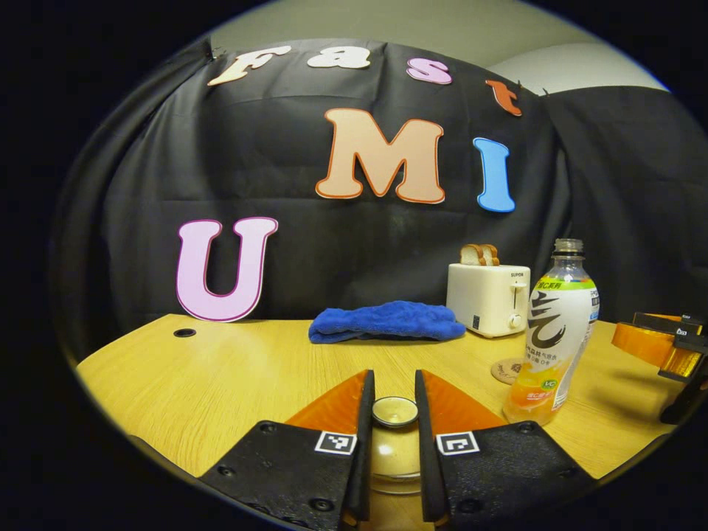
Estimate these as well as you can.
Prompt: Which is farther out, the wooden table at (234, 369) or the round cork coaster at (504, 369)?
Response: wooden table

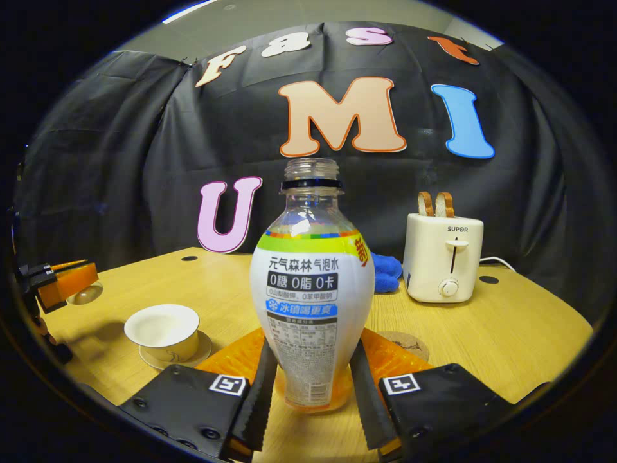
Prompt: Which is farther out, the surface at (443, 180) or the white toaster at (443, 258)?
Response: surface at (443, 180)

